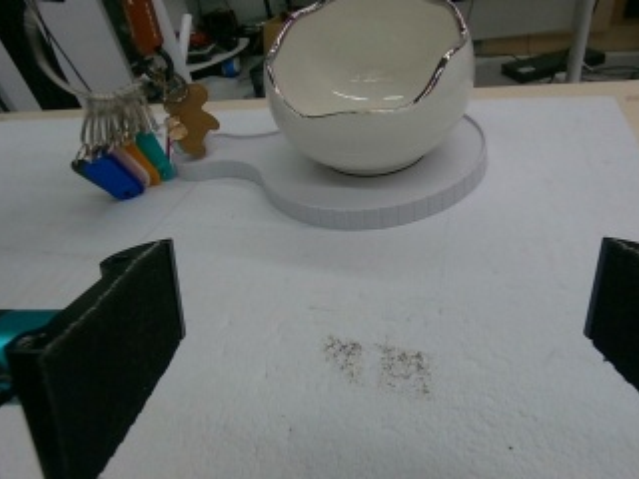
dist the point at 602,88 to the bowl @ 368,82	0.248 m.
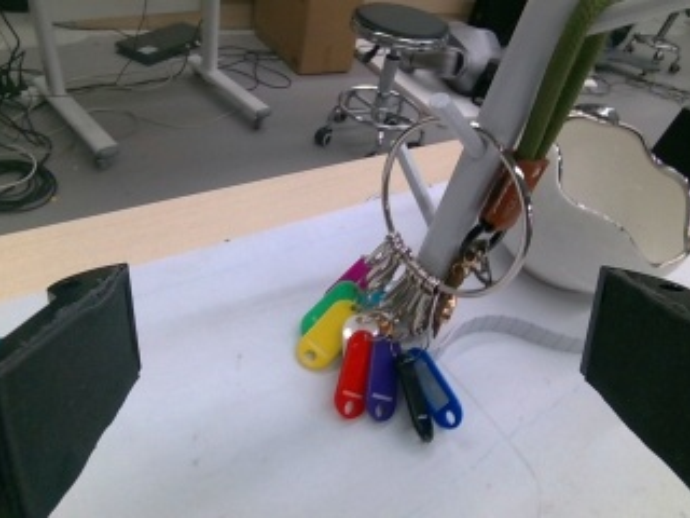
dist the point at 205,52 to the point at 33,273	1.718 m.
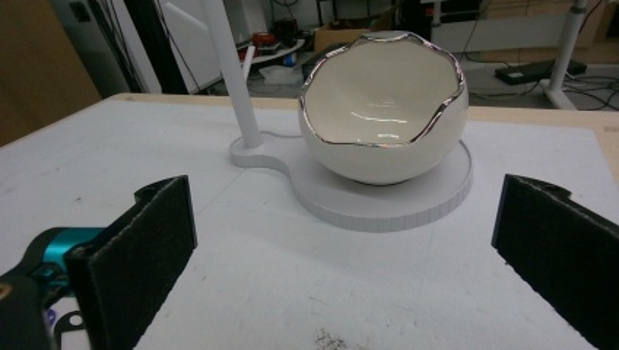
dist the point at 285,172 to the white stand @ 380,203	0.110 m.
